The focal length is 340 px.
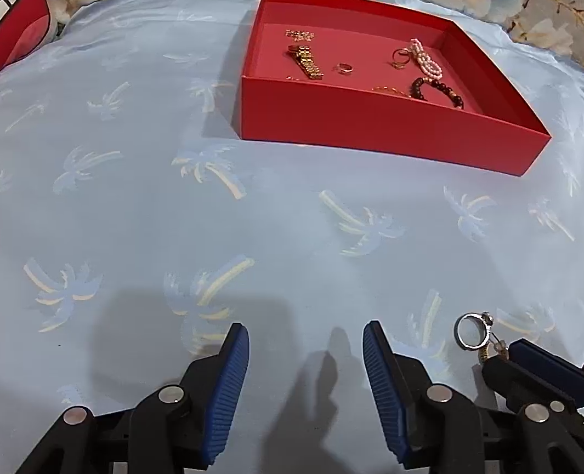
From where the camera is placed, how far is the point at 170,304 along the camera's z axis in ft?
0.481

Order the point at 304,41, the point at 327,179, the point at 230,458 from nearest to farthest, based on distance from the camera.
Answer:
the point at 230,458, the point at 327,179, the point at 304,41

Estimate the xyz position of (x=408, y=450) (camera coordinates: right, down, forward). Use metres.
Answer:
(0.026, 0.048, 0.062)

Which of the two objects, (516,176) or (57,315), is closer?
(57,315)

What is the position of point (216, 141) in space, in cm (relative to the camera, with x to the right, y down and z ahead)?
(-5.1, -6.4, 21.6)

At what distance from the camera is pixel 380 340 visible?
103 millimetres

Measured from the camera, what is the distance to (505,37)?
0.436m

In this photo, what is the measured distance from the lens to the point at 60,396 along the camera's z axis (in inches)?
4.37

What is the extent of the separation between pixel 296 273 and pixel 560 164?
0.309 m

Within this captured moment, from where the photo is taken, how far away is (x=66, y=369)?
11.9 centimetres

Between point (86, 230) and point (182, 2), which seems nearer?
point (86, 230)

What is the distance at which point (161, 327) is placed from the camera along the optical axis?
139 mm

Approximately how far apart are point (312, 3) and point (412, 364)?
39.6 cm

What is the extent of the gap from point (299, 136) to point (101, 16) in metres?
0.381

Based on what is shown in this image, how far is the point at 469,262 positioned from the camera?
0.180 meters

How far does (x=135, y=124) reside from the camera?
22.0 cm

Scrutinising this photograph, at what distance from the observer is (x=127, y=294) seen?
0.146 meters

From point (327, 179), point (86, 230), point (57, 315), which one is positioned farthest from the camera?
point (327, 179)

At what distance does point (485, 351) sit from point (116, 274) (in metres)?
0.192

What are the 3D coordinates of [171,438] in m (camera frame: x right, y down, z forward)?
(-0.028, 0.045, 0.063)

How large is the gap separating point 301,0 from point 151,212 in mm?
317

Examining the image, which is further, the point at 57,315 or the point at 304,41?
the point at 304,41
